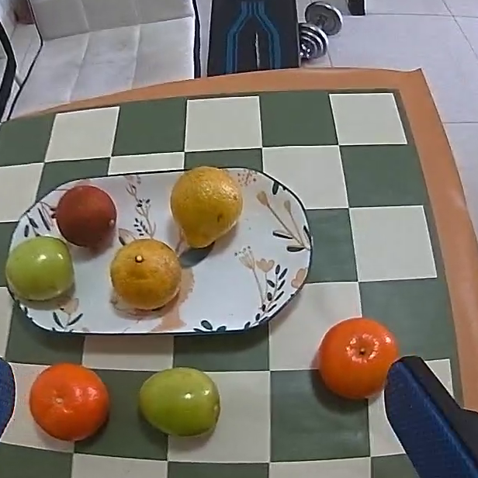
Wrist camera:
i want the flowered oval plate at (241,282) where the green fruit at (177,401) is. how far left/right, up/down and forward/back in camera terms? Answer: left by 5.3 cm, then down by 7.9 cm, then back by 7.9 cm
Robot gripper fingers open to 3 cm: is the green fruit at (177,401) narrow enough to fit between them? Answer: no
